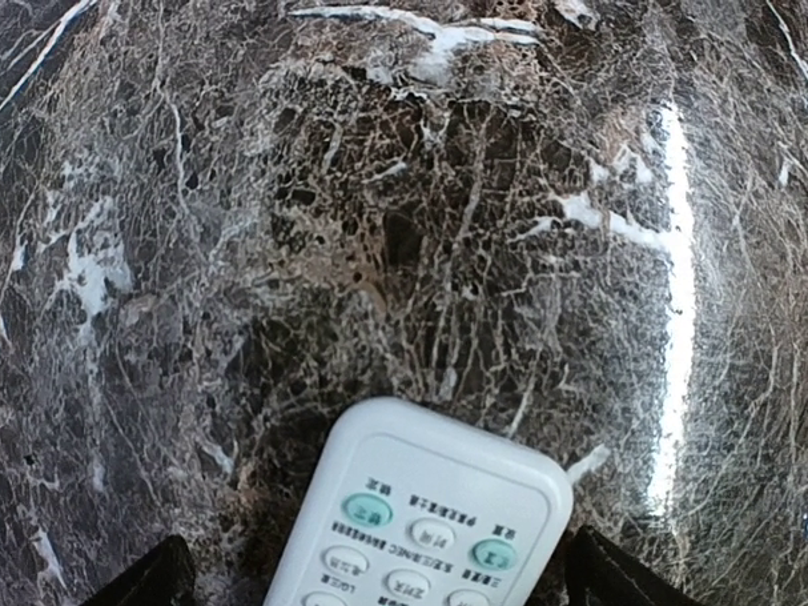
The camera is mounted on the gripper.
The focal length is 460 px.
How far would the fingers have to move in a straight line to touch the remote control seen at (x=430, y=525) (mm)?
24 mm
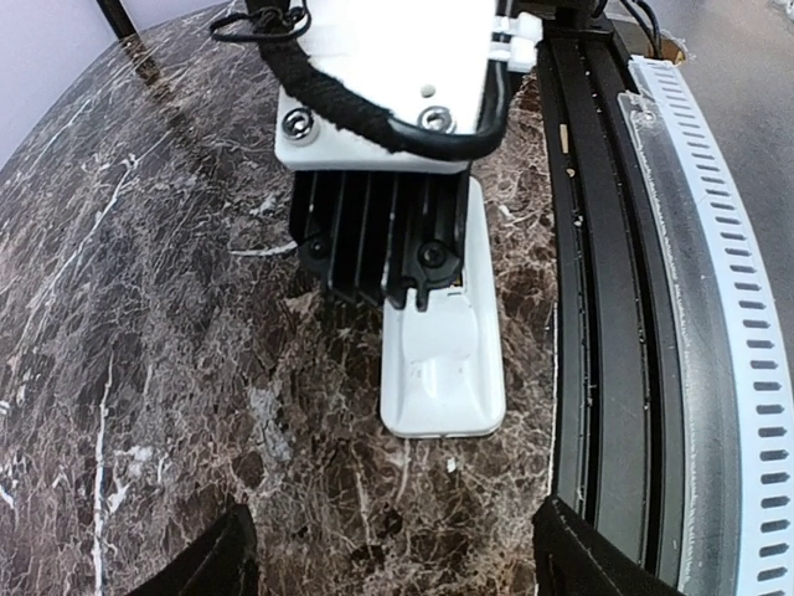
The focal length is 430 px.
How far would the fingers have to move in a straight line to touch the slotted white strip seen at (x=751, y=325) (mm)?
193 mm
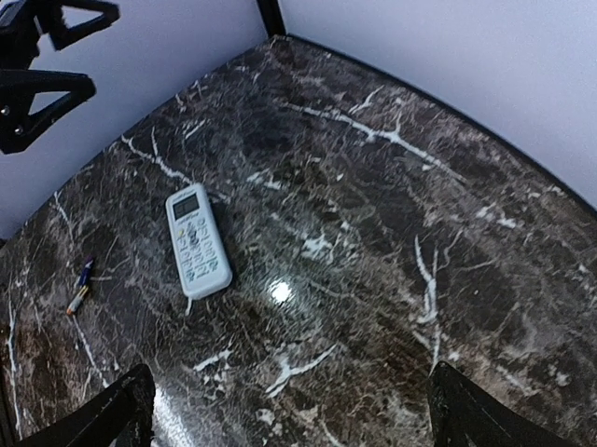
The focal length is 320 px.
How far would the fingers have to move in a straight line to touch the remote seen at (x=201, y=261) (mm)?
217 mm
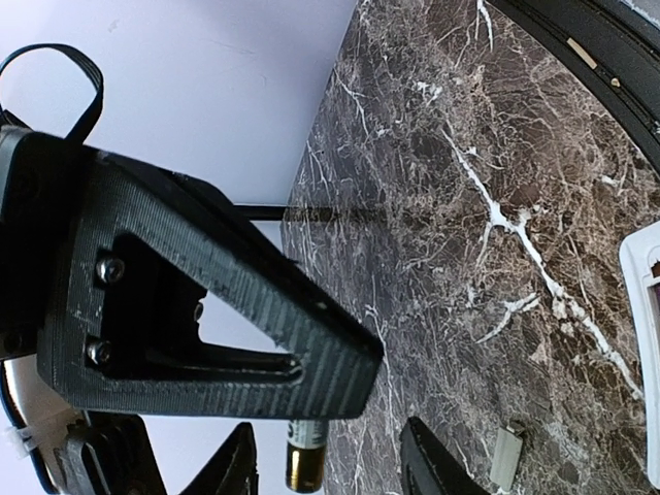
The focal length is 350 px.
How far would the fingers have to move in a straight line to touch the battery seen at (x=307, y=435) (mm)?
22 mm
